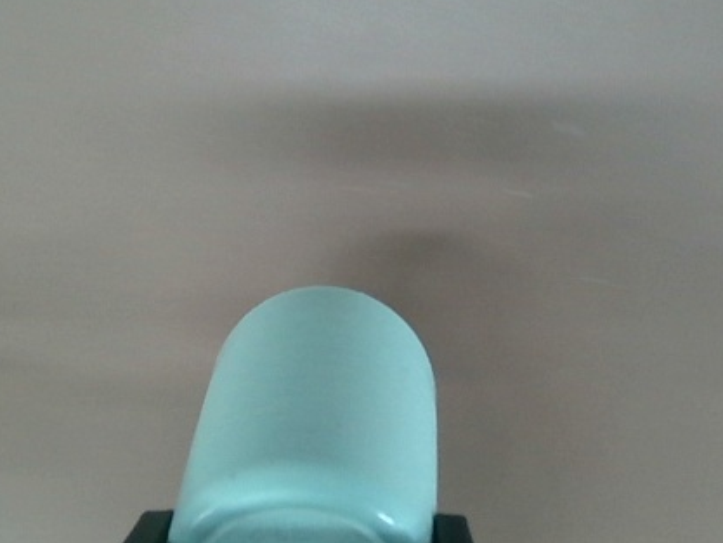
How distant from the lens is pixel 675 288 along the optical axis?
352mm

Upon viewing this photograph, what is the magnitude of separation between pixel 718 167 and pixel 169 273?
28.9cm

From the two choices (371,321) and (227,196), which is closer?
(371,321)

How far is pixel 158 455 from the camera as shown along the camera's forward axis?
41.6cm

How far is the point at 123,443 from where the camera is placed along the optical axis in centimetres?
41.5

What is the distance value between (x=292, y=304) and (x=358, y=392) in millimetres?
48

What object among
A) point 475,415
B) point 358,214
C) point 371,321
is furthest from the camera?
point 475,415

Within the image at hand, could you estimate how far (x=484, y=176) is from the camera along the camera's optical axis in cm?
34.1

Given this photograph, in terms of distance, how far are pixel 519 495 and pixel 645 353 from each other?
0.115 m

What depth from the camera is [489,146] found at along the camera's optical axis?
336 mm

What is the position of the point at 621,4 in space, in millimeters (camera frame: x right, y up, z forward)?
(118, 121, 309)

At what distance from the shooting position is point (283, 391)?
15.3cm

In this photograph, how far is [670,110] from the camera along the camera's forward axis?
323 millimetres

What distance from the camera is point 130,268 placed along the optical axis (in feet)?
1.226

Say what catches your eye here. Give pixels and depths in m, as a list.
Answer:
- cup [309, 474]: 0.128 m

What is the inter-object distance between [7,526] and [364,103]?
0.373 meters

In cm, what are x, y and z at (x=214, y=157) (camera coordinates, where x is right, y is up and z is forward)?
(-7.6, 5.9, 34.9)

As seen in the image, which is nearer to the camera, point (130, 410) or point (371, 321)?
point (371, 321)
